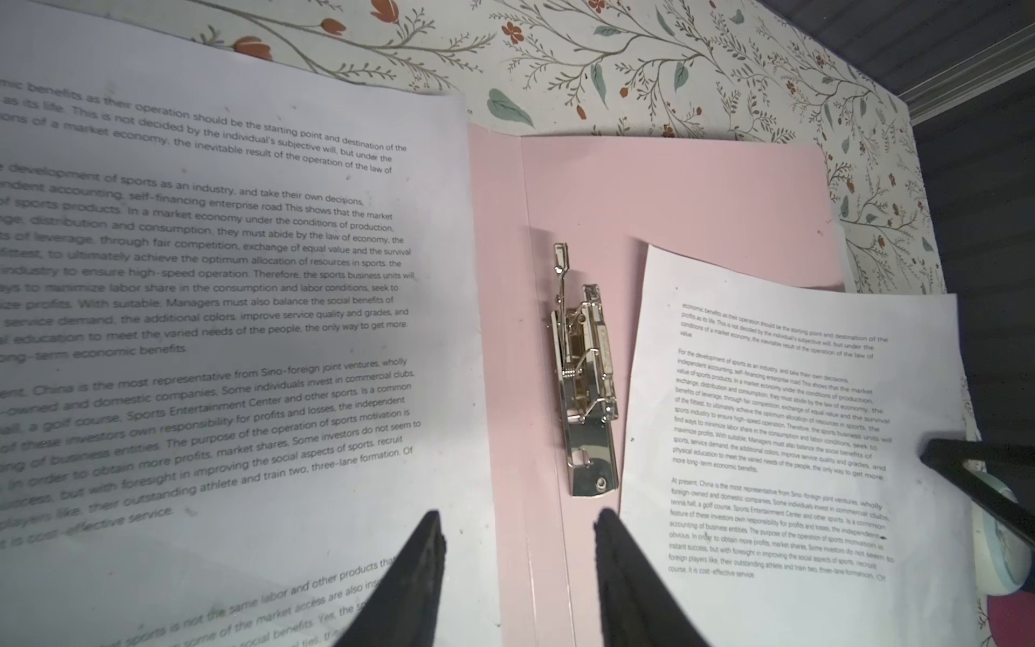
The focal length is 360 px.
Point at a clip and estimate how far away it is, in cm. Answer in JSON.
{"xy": [580, 344], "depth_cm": 20.4}
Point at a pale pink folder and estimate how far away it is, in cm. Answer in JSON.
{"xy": [731, 203], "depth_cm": 25.8}
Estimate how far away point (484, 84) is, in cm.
22.0
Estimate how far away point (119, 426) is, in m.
0.128
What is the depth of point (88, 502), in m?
0.122
